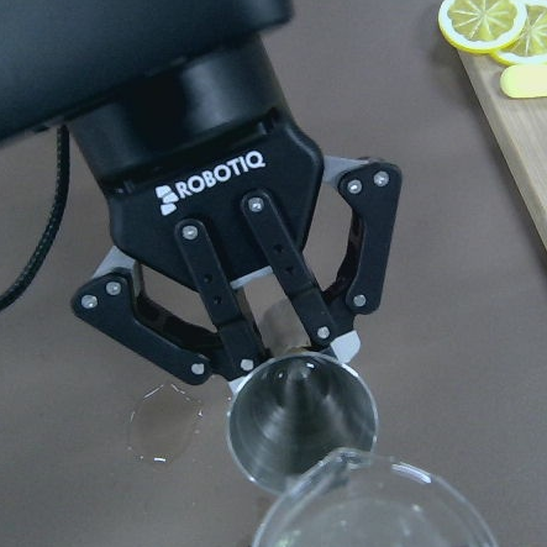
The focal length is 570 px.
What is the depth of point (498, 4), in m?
0.391
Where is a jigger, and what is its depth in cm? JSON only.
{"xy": [303, 419], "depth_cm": 20.8}
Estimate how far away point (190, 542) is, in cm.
32.0
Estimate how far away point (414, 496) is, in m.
0.244
